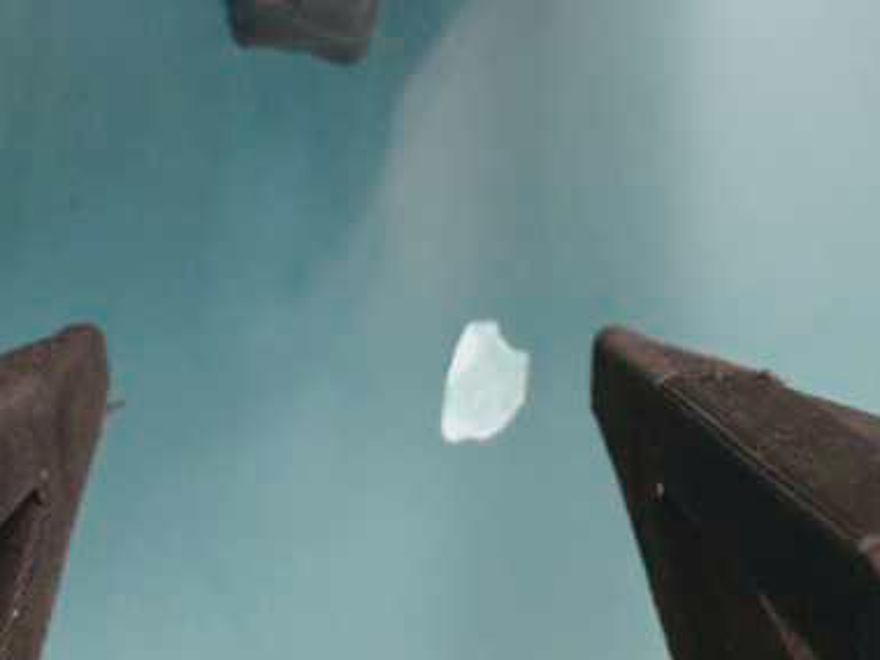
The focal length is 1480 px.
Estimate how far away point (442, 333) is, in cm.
22.7
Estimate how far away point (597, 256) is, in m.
0.231
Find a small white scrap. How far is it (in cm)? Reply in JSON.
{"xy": [488, 368], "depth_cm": 22.7}
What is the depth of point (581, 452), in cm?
22.5
